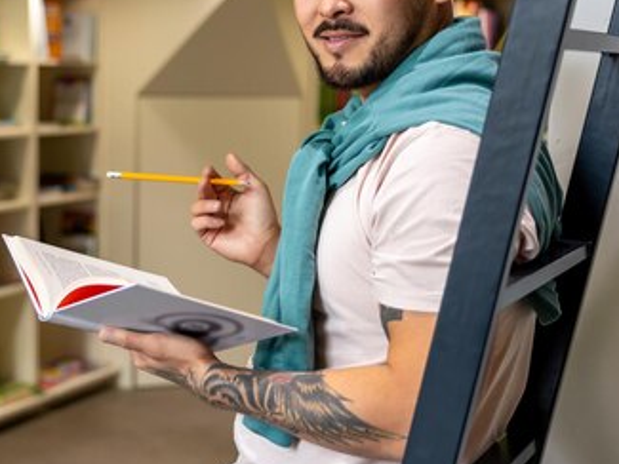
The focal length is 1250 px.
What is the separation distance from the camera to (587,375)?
1707 mm

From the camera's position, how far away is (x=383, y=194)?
47.6 inches

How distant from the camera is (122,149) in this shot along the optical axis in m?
6.42

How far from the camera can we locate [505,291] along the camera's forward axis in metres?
1.01

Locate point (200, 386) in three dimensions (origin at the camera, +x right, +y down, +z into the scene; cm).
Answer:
(-12, 17, 133)

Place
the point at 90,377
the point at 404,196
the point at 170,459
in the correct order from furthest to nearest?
the point at 90,377
the point at 170,459
the point at 404,196

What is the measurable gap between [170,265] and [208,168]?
506 cm

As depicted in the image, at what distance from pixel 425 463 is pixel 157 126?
552 centimetres

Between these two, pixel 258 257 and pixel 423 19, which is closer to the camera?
pixel 423 19

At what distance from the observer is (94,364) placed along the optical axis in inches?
262

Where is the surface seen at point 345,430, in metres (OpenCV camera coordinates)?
(0.04, 0.20, 1.24)

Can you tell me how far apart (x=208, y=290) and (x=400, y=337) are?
17.7 ft

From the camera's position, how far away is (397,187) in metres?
1.20

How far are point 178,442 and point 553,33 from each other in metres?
4.93

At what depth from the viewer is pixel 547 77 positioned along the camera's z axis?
0.94m

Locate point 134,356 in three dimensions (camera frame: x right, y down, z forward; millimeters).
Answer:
(-193, 137, 1373)

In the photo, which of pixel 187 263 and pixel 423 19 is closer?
pixel 423 19

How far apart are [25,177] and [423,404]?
5.14 metres

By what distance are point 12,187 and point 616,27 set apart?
192 inches

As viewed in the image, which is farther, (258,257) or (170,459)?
(170,459)

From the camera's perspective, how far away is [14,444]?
18.1ft

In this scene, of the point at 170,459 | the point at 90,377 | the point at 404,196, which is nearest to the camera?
the point at 404,196

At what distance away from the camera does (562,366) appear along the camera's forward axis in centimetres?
148
